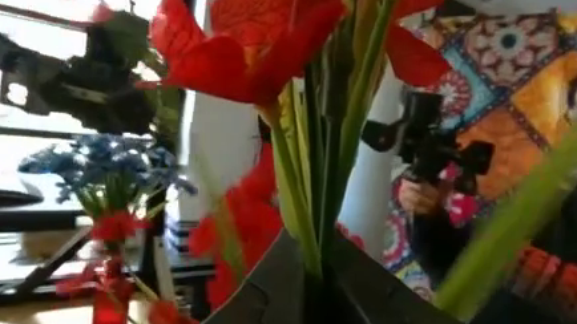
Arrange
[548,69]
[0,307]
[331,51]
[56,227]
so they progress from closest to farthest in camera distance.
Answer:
[331,51] → [0,307] → [56,227] → [548,69]

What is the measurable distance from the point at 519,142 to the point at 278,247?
1.876 m

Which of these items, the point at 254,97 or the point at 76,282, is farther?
the point at 76,282

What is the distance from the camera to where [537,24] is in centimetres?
171.3

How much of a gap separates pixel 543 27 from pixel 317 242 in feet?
6.435

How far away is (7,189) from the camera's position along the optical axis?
1070 mm

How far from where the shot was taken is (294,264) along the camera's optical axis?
0.078 m

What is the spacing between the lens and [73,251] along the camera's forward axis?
781 millimetres

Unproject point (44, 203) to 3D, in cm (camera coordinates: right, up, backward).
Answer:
(-63.1, -10.8, -107.5)

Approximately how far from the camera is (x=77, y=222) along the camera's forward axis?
1.083m

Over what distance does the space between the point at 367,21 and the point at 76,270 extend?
2.832ft

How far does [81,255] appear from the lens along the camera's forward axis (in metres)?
0.795

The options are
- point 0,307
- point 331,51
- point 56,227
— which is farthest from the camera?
point 56,227

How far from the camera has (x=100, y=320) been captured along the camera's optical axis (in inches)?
26.33

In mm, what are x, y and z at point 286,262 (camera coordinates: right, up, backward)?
(0, -18, -78)

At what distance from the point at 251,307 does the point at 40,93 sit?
0.495 meters

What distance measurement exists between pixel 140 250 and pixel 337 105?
0.853 m

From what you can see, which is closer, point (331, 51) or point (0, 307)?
point (331, 51)

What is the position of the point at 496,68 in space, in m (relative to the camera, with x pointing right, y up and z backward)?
(0.856, 0.387, -1.811)

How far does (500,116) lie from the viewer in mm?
1783

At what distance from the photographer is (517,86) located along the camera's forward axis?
1.746m
